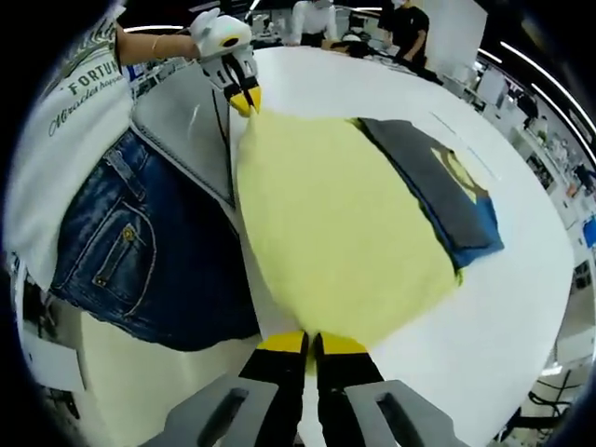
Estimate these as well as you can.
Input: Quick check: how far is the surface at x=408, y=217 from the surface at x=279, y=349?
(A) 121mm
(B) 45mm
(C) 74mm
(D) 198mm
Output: (D)
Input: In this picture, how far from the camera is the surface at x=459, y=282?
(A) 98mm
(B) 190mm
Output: (B)
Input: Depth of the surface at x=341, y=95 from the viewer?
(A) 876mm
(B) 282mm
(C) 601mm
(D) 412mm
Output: (D)
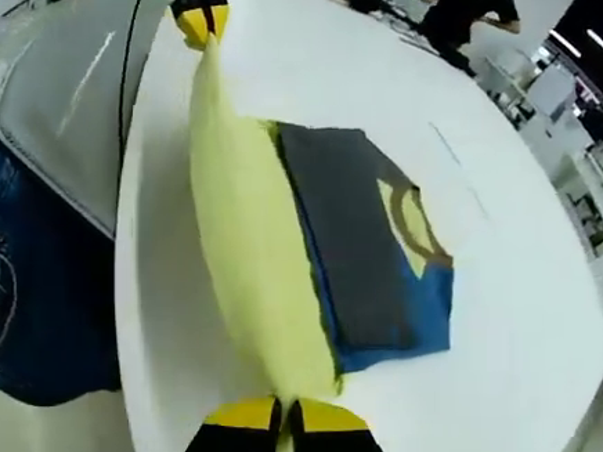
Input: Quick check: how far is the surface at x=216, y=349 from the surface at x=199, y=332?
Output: 20mm
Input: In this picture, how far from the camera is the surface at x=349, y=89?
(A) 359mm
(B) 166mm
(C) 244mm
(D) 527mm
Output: (D)
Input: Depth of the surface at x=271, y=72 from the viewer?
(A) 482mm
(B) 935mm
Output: (A)
